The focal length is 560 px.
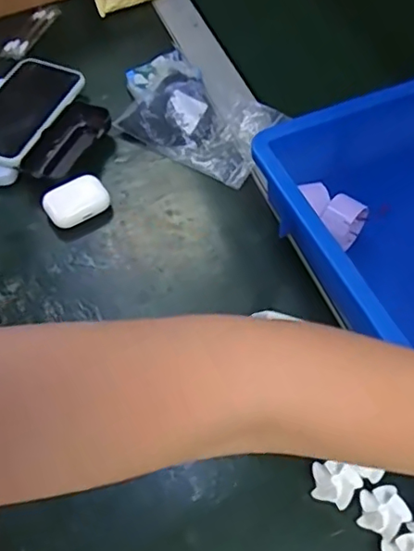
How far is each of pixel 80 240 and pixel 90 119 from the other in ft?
0.503

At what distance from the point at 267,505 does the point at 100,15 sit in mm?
635

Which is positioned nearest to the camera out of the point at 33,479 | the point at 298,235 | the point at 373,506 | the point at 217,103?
the point at 33,479

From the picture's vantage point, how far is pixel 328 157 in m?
0.513

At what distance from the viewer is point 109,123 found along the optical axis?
0.602m

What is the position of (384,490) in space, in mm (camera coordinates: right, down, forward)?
(123, 148, 373)

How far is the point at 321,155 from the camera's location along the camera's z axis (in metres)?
0.510

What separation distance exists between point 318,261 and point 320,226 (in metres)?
0.032

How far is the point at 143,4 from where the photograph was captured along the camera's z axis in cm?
75.4

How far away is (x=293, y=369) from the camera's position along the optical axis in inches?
9.31

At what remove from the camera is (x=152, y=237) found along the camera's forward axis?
0.538 metres

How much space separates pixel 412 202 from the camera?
0.552 metres

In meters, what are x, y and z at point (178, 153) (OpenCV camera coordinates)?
(-0.029, -0.129, 0.597)

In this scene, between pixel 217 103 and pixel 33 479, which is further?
pixel 217 103

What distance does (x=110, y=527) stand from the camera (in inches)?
15.20

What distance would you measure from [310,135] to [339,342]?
293 mm

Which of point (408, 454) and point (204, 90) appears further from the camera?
point (204, 90)

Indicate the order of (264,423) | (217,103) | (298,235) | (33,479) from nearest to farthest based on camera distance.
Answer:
1. (33,479)
2. (264,423)
3. (298,235)
4. (217,103)

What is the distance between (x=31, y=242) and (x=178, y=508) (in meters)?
0.293

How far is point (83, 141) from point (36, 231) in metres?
0.121

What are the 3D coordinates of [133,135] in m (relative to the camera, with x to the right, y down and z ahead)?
(-0.076, -0.148, 0.606)

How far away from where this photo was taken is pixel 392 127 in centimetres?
53.3

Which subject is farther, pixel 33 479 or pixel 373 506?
pixel 373 506
